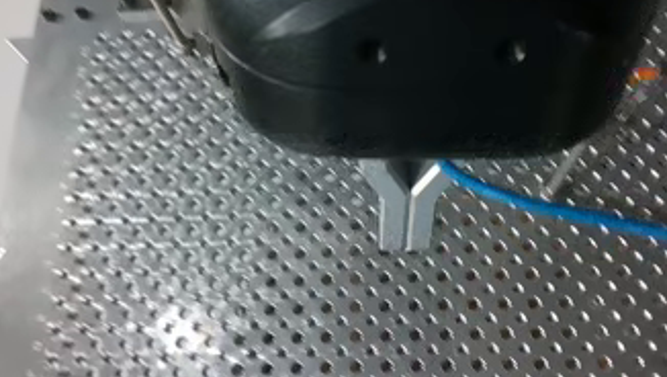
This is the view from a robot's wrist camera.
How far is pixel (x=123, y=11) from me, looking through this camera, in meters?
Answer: 0.529 m
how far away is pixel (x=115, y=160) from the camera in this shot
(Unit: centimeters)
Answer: 48.6 cm
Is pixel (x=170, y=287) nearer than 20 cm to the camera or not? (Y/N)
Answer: N
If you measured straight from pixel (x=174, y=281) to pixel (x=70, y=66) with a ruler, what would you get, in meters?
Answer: 0.209 m
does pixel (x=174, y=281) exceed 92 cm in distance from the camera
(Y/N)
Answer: N
